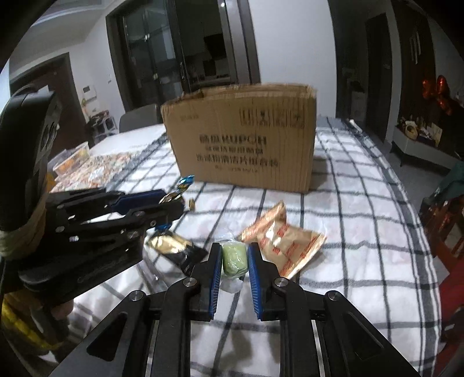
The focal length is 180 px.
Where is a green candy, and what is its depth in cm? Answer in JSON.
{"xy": [234, 261], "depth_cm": 11.8}
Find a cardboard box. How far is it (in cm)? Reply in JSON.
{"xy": [242, 135], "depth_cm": 23.4}
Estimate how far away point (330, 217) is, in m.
0.227
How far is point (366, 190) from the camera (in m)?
0.251
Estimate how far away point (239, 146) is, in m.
0.249
